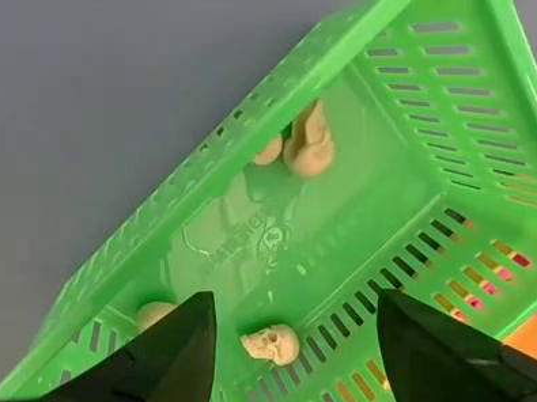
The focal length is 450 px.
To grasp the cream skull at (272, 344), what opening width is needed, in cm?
1.9 centimetres

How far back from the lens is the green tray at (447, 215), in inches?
7.0 inches

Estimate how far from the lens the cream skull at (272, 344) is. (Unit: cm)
17.4 centimetres

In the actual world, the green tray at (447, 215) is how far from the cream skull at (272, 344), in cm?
8.6 centimetres

